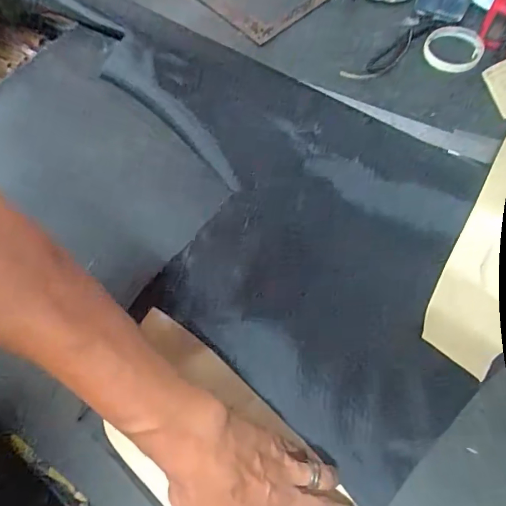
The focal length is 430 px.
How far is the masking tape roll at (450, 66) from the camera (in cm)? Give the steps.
Edges: (423, 49), (484, 49)
True size ≈ 9.4 cm
Size in pixels = 484 - 423 = 61 px
Depth = focal length · true size / size in pixels = 430 · 9.4 / 61 = 66.3 cm
